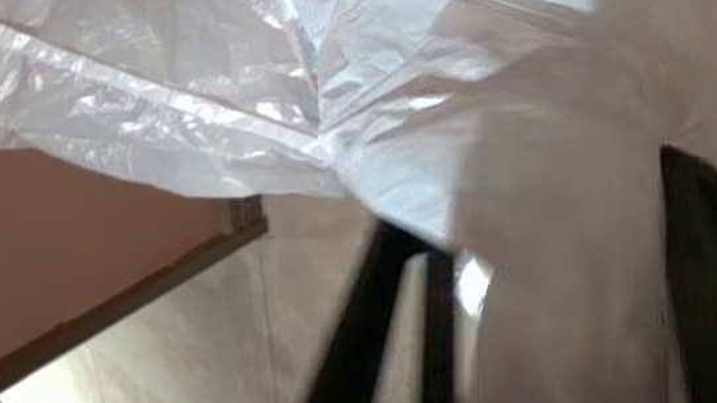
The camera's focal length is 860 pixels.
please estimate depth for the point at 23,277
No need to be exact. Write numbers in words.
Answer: sixty-five centimetres
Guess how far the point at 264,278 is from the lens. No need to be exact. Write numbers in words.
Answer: eighty-six centimetres
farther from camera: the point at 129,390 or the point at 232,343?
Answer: the point at 129,390
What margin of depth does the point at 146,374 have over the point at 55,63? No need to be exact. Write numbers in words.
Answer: sixty-one centimetres
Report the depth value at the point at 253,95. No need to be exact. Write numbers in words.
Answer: forty-five centimetres
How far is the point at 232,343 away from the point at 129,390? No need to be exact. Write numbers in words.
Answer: twenty-four centimetres
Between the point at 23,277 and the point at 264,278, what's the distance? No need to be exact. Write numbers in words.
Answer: twenty-six centimetres
